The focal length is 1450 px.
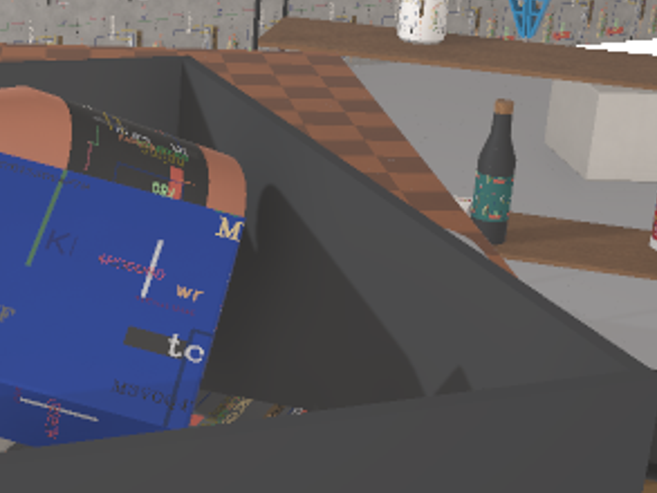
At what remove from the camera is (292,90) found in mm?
1218

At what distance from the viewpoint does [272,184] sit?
49.2 cm

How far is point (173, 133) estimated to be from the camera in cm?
57.3

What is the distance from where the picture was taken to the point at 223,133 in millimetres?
529

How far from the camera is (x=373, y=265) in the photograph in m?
0.43
